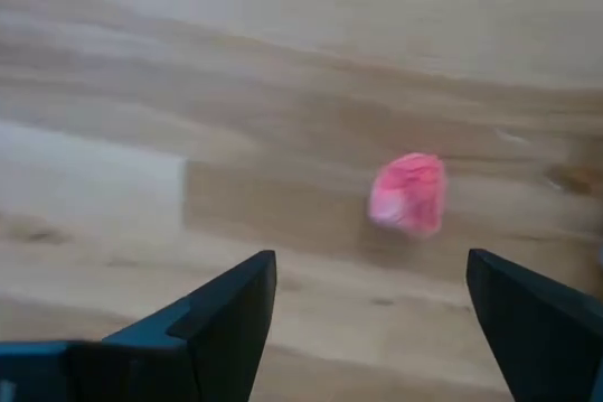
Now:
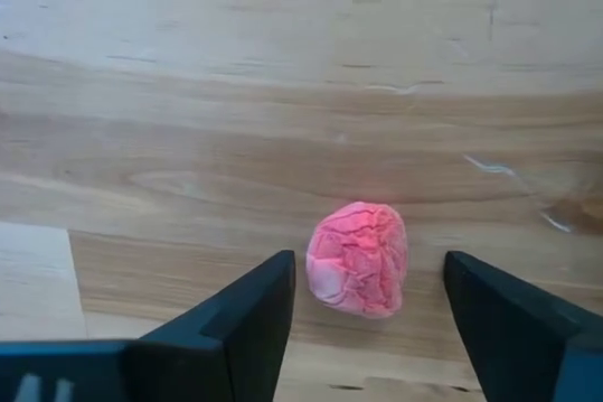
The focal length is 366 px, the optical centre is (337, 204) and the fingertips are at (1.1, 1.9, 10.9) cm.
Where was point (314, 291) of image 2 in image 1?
[379, 213]
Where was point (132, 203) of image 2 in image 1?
[241, 141]
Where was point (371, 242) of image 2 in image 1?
[429, 178]
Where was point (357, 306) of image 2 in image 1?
[412, 224]
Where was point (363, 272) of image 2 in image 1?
[420, 199]
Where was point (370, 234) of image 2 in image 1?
[428, 172]
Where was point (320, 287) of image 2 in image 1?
[385, 210]
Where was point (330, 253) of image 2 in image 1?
[396, 185]
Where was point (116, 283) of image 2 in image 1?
[219, 204]
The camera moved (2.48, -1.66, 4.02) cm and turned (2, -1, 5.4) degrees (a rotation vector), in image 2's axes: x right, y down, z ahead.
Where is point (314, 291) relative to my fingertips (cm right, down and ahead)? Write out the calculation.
Same point in image 1: (379, 213)
Lens distortion: small
Corrected for the turn = (379, 213) rotated by (-2, 1, -5.4) degrees = (387, 222)
Disparity in x = 387 − 314 = 73 px
Pixels from centre = 387 − 337 = 50 px
Depth = (focal length × move right − pixels from centre × move ahead) / disparity = (366 × 2.48 − 50 × 4.02) / 73 = (907.68 − 201) / 73 = 706.68 / 73 = 9.7 cm
Right of the camera = (x − centre x) × depth / focal length = (314 − 337) × 9.7 / 366 = -0.6 cm
Down from the camera = (y − centre y) × depth / focal length = (291 − 204) × 9.7 / 366 = 2.3 cm
From the fingertips = (right, down, depth) − fingertips = (-0.6, 2.3, 9.7) − (1.1, 1.9, 10.9) = (-1.7, 0.4, -1.2) cm
Would closing now pinch that exact spot? yes
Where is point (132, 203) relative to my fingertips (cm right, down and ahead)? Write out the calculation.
Same point in image 1: (241, 141)
Lens distortion: small
Corrected for the turn = (241, 141) rotated by (-2, 1, -5.4) degrees = (243, 163)
Disparity in x = 243 − 132 = 111 px
Pixels from centre = 243 − 337 = -94 px
Depth = (focal length × move right − pixels from centre × move ahead) / disparity = (366 × 2.48 − (-94) × 4.02) / 111 = (907.68 − (-377.88)) / 111 = 1285.56 / 111 = 11.6 cm
Right of the camera = (x − centre x) × depth / focal length = (132 − 337) × 11.6 / 366 = -6.5 cm
Down from the camera = (y − centre y) × depth / focal length = (203 − 204) × 11.6 / 366 = 0.0 cm
From the fingertips = (right, down, depth) − fingertips = (-6.5, 0.0, 11.6) − (1.1, 1.9, 10.9) = (-7.6, -1.9, 0.7) cm
Would closing now pinch that exact spot? no
